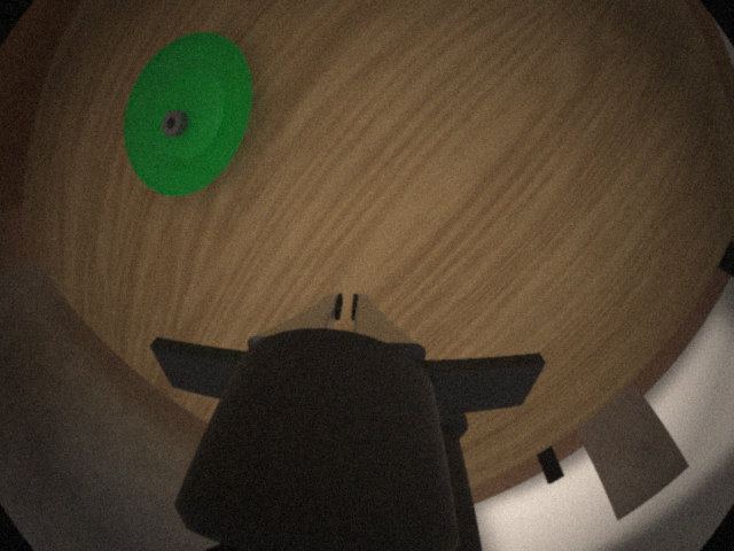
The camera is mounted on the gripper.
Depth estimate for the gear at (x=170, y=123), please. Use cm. around 16.6cm
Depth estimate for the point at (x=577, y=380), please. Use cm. around 31.6cm
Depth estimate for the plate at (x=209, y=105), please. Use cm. around 16.9cm
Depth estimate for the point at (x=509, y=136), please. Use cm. around 18.2cm
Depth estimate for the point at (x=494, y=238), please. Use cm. around 22.2cm
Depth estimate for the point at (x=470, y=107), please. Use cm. around 17.5cm
